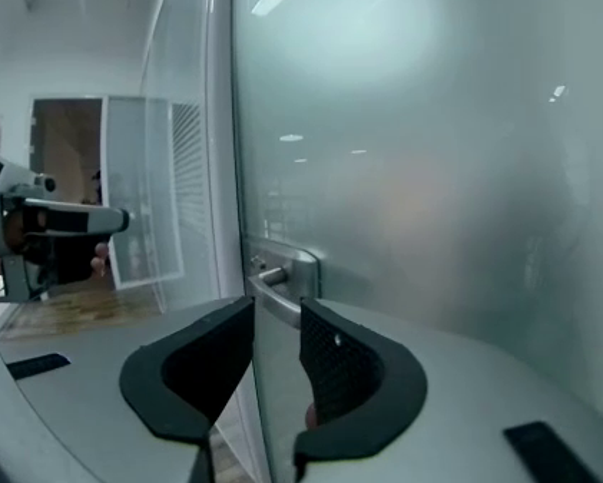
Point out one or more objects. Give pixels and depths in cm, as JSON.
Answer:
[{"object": "handle", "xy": [285, 277], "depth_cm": 28.3}]

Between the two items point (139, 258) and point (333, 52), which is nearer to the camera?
point (333, 52)

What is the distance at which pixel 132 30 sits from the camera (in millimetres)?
1302

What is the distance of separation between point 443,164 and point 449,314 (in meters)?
0.12

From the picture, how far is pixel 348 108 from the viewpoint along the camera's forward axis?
182mm

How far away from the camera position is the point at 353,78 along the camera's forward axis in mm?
168

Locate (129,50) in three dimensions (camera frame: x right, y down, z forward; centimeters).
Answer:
(-196.2, -213.6, 138.7)

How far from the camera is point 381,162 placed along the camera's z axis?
0.18 meters

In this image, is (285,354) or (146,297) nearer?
(285,354)

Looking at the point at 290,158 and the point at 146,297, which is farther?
the point at 146,297

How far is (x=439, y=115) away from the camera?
0.437 feet

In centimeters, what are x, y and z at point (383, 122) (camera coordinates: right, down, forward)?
(7.4, -9.8, 16.5)

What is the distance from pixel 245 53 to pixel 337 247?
0.34 metres

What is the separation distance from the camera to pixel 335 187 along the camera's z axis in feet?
0.72

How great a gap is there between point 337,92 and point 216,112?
0.22 m

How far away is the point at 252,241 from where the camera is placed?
34.8 cm

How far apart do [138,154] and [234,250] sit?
245.6 centimetres

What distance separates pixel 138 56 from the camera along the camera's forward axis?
1477 mm
